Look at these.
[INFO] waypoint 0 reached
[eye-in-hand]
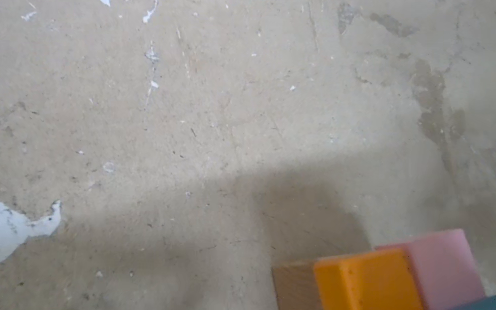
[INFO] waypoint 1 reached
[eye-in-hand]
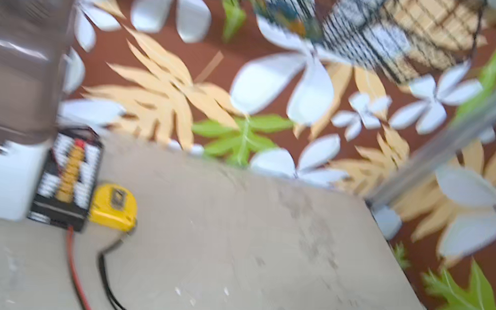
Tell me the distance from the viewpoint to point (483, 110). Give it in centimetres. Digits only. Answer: 73.6
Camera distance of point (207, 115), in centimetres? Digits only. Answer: 58.2
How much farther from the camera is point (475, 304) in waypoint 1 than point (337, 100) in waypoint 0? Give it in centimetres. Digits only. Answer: 48.3
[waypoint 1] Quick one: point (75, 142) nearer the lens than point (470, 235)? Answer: yes
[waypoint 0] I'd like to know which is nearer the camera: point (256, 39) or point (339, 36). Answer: point (256, 39)
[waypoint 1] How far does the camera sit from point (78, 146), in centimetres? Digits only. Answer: 42.7
